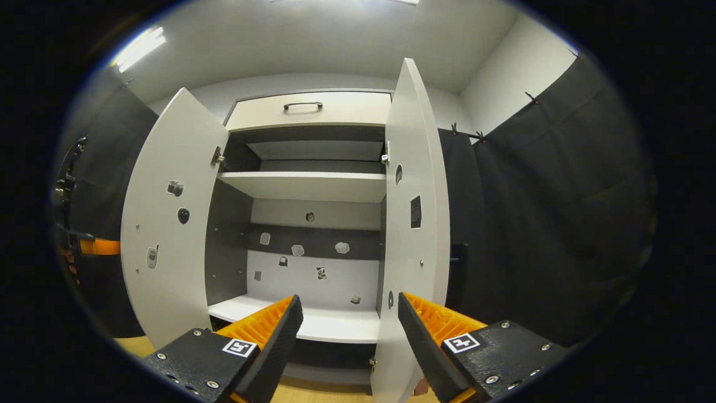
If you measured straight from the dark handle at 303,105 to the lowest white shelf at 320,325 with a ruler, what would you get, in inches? 29.5 inches
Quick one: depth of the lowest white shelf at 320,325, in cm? 44.5 centimetres
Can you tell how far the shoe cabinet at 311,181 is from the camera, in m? 0.526 metres
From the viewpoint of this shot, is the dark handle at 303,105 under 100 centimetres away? yes
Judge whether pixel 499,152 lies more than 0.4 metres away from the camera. yes
